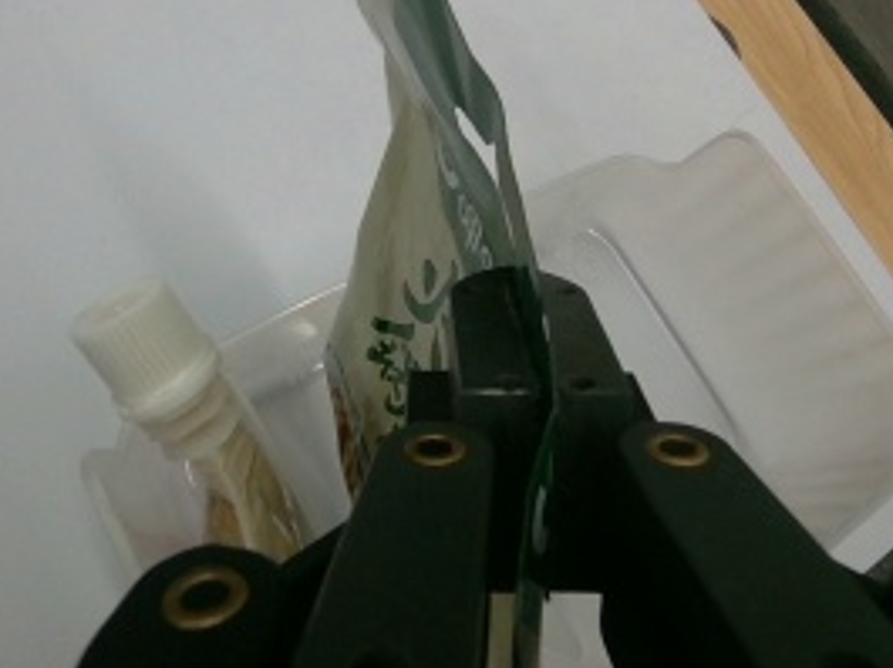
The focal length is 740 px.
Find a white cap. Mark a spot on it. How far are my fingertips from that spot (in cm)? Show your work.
Where the fingertips would meet: pixel (504, 325), depth ~ 11.2 cm
White cap: pixel (146, 349), depth ~ 11.1 cm
Ahead = object depth - fingertip depth = 11.1 - 11.2 = -0.1 cm
Right of the fingertips ~ -5.5 cm
Down from the fingertips ~ 0.4 cm
Straight-line distance = sqrt(ahead**2 + right**2 + down**2) = sqrt((-0.1)**2 + (-5.5)**2 + 0.4**2) = 5.5 cm
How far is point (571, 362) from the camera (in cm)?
8.4
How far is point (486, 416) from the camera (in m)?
0.081
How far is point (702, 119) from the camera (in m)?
0.368
